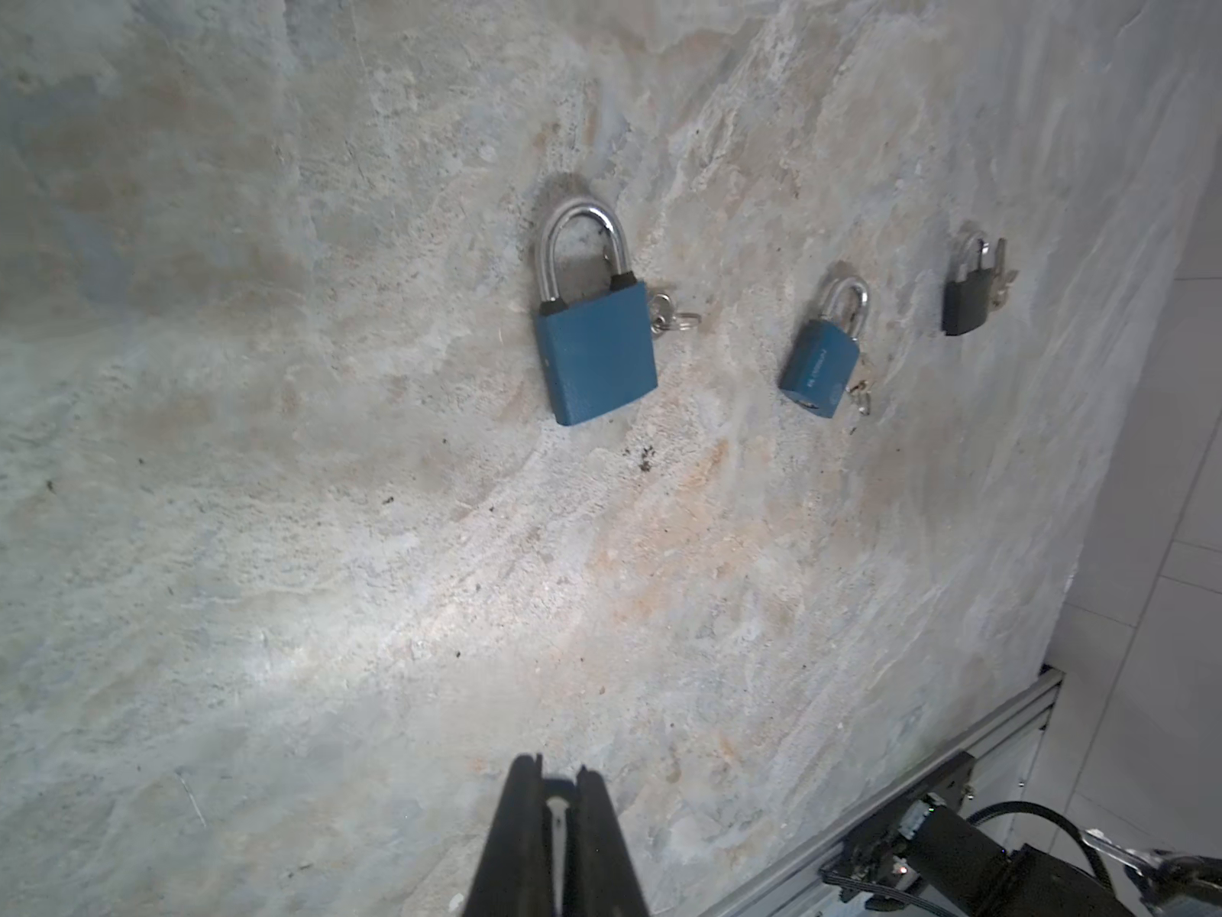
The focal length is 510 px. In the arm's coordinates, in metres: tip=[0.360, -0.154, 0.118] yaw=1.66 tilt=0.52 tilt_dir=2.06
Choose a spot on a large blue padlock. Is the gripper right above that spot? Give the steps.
Large blue padlock: pixel (596, 341)
Where the gripper would land: (390, 561)
Offset right in the image ≈ 0.075 m
Offset up in the image ≈ 0.072 m
Image right, in the arm's axes = (cos(yaw), sin(yaw)) = (cos(1.66), sin(1.66)) = (-0.089, 0.996)
Image up, in the arm's axes = (-sin(yaw), cos(yaw)) = (-0.996, -0.089)
Move = offset right × image right + offset up × image up = 0.075 × (-0.089, 0.996) + 0.072 × (-0.996, -0.089) = (-0.078, 0.068) m
Goal = tip + move = (0.360, -0.154) + (-0.078, 0.068) = (0.282, -0.086) m
Distance to move = √((-0.078)² + 0.068²) = 0.103 m
Lined up (within 0.02 m)? 0.103 ≥ 0.02, so no
